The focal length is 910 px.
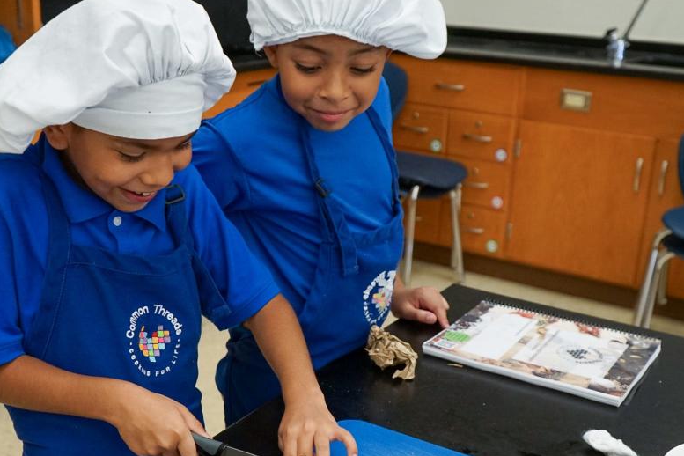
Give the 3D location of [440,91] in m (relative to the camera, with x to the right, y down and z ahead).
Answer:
(0.40, -0.55, 3.75)

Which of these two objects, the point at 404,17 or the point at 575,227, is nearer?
the point at 404,17

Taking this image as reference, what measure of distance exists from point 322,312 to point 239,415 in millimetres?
268

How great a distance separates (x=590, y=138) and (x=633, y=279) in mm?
555

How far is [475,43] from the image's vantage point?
13.2ft

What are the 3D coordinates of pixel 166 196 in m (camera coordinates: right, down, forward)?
(-0.21, -0.04, 1.07)

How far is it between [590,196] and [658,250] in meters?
0.62

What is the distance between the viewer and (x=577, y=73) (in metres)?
3.43

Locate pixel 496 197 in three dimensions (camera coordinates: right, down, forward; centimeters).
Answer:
(62, -12, 375)

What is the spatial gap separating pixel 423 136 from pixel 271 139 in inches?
103

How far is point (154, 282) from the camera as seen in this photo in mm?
1048

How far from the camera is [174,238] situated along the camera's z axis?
1.09m

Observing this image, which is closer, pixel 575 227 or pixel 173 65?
pixel 173 65

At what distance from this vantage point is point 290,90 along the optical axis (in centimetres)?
125

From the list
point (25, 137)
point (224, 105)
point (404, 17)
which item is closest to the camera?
point (25, 137)

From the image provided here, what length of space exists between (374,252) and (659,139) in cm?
227

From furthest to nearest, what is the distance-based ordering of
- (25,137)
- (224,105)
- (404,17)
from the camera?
(224,105) > (404,17) > (25,137)

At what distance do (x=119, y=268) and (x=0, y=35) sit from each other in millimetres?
2026

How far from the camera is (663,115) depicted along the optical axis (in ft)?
10.8

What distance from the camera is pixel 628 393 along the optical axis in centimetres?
114

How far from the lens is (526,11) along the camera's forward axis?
4.05 m

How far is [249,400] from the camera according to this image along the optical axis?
142 cm

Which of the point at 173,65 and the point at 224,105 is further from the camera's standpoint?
the point at 224,105
